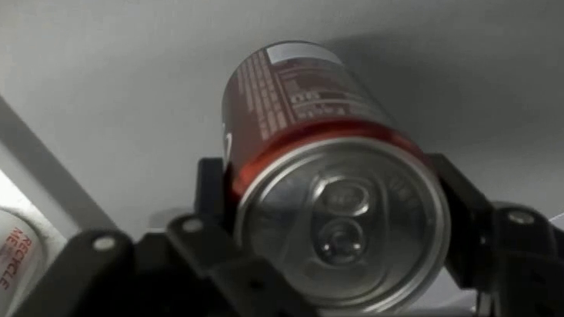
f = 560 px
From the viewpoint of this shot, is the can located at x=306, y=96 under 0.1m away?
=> Nope.
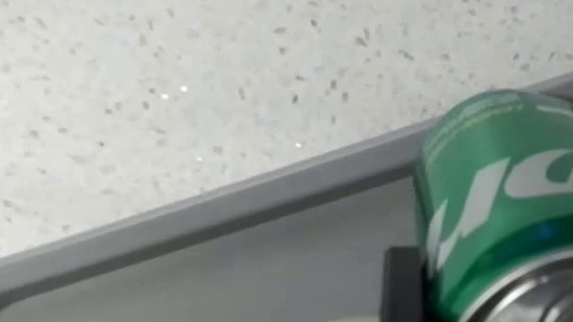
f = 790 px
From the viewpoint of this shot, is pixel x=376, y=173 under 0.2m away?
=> Nope.
